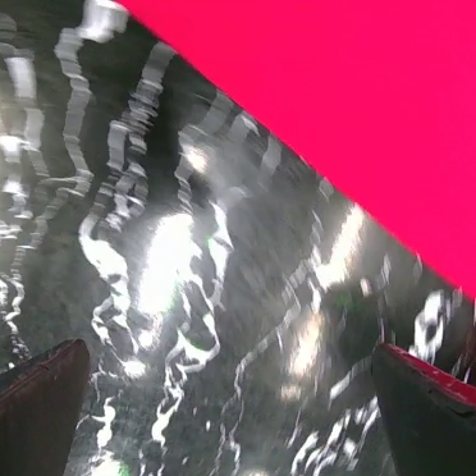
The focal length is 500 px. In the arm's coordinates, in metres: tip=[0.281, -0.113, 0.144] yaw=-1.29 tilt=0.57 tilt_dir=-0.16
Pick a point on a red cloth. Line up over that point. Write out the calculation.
Red cloth: at (474, 110)
Where the gripper would land: (167, 244)
Offset right in the image ≈ 0.176 m
Offset up in the image ≈ 0.071 m
Image right, in the arm's axes = (cos(yaw), sin(yaw)) = (cos(-1.29), sin(-1.29)) = (0.277, -0.961)
Image up, in the arm's axes = (-sin(yaw), cos(yaw)) = (0.961, 0.277)
Move = offset right * image right + offset up * image up = 0.176 * (0.277, -0.961) + 0.071 * (0.961, 0.277) = (0.117, -0.149) m
Target = tip + move = (0.281, -0.113) + (0.117, -0.149) = (0.398, -0.262) m
Distance to move = sqrt(0.117^2 + (-0.149)^2) = 0.189 m
Already lined up (within 0.02 m)? 0.189 >= 0.02, so no
